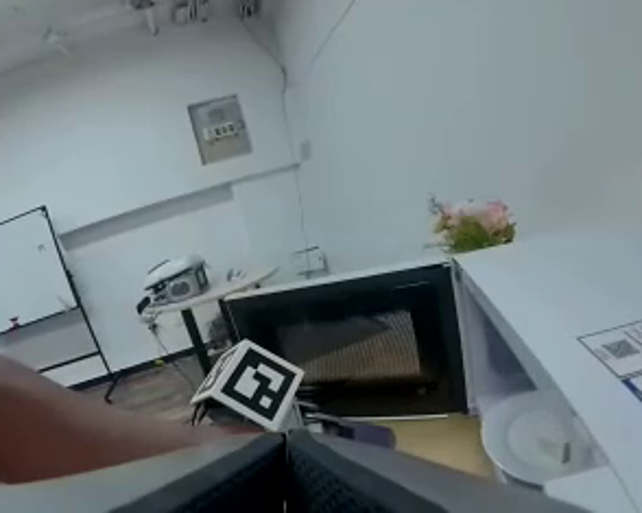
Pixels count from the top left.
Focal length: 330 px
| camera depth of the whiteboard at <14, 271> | 212.4 centimetres |
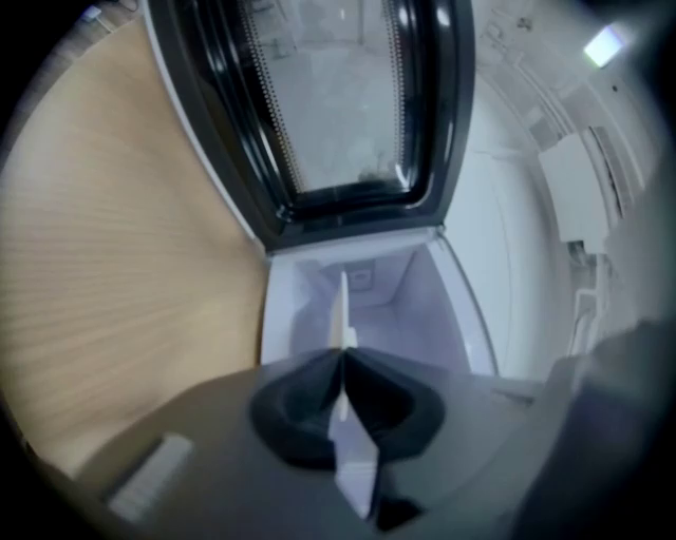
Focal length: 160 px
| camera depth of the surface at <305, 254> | 21.2 centimetres |
